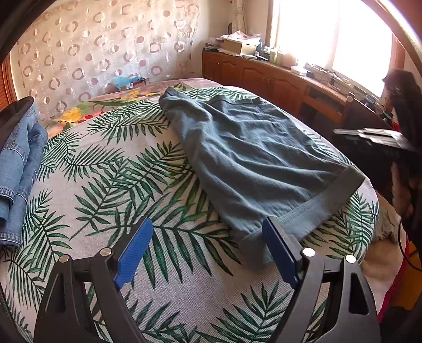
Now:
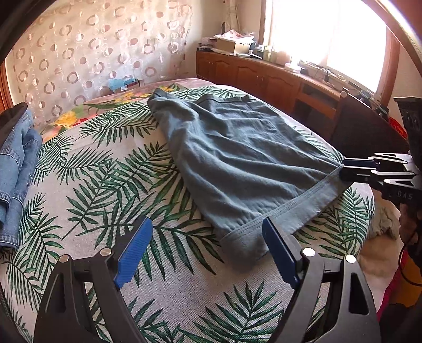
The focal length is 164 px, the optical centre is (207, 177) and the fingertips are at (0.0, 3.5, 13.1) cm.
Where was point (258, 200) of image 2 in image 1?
[274, 203]
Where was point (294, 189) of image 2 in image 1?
[306, 192]
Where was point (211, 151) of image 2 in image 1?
[227, 153]
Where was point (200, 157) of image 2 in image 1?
[218, 158]
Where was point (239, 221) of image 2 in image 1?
[257, 223]
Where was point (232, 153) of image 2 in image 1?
[247, 155]
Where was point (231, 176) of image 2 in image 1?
[248, 178]
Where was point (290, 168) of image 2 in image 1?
[302, 172]
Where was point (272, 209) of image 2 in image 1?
[287, 212]
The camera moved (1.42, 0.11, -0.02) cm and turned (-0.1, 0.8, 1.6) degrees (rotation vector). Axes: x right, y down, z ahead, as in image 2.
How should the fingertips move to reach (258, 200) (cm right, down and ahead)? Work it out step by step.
Same point in image 1: (274, 203)
Lens distortion: too large to triangulate
Estimated depth: about 14.1 cm
Right of the camera: about 4.6 cm
Down from the camera: about 2.1 cm
From the fingertips = (right, down, depth) - fingertips = (4.6, 2.1, 14.1) - (0.0, 3.5, 13.1) = (4.6, -1.4, 1.0) cm
Between the fingers? maybe
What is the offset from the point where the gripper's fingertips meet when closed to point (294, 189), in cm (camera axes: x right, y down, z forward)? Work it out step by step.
Same point in image 1: (306, 192)
Lens distortion: too large to triangulate
Estimated depth: about 15.1 cm
Right of the camera: about 9.0 cm
Down from the camera: about 1.2 cm
From the fingertips = (right, down, depth) - fingertips = (9.0, 1.2, 15.1) - (0.0, 3.5, 13.1) = (9.0, -2.3, 2.0) cm
Between the fingers? no
